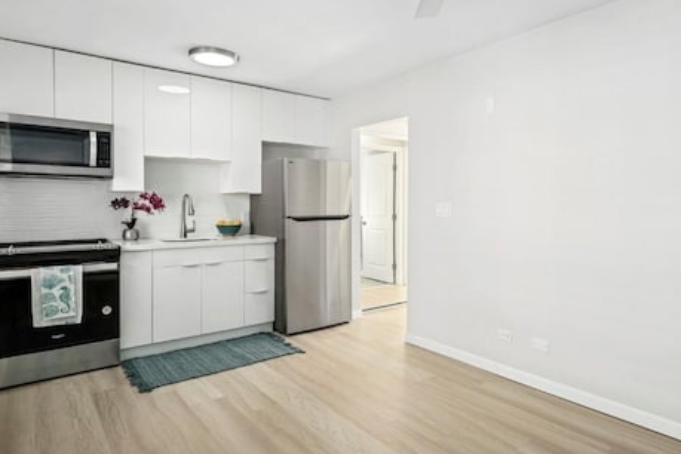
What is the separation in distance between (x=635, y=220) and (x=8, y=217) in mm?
4400

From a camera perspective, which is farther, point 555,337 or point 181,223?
point 181,223

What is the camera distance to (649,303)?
2.40 meters

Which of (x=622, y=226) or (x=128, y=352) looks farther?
(x=128, y=352)

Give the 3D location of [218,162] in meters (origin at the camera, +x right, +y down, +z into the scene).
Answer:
(-1.20, -0.66, 4.57)

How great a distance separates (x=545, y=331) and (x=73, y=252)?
3.36 m

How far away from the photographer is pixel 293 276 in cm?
437

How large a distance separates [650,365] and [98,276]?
3.70 metres

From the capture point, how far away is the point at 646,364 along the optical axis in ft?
7.98

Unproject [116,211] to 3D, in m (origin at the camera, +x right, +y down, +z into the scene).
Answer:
(-1.95, -0.15, 4.10)

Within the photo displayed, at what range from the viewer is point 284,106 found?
472 cm

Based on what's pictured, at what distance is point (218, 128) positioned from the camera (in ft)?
14.1

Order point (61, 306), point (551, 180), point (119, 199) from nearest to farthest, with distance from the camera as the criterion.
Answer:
1. point (551, 180)
2. point (61, 306)
3. point (119, 199)

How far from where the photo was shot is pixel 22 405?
3.01m

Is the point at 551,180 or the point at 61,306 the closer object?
the point at 551,180

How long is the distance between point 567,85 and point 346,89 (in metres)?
2.41

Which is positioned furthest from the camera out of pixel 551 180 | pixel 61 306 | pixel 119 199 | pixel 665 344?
pixel 119 199

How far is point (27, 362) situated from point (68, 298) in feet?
1.55

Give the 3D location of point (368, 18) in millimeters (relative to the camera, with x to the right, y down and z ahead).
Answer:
(189, -1359, 2818)

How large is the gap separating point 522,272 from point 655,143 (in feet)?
3.85

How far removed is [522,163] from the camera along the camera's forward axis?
3031 millimetres

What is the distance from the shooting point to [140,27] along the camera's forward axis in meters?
3.06

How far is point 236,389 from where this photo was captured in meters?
3.16
